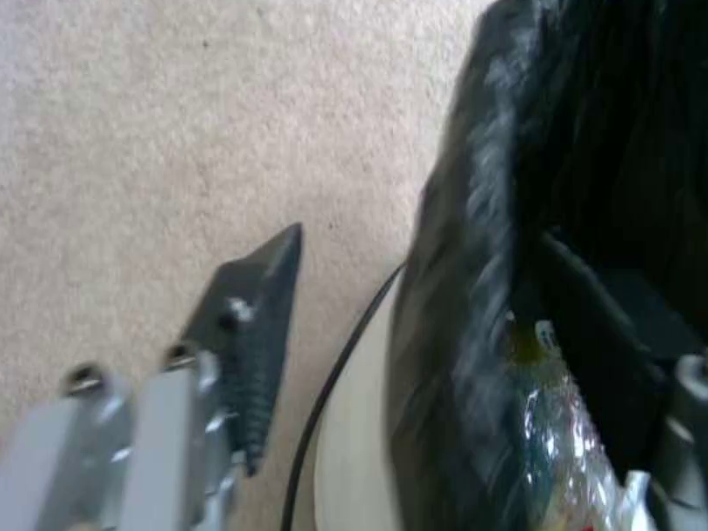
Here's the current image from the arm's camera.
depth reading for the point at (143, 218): 318 mm
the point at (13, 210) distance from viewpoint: 295 mm
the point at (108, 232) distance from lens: 309 mm
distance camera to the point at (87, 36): 342 mm
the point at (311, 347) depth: 331 mm
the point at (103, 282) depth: 300 mm
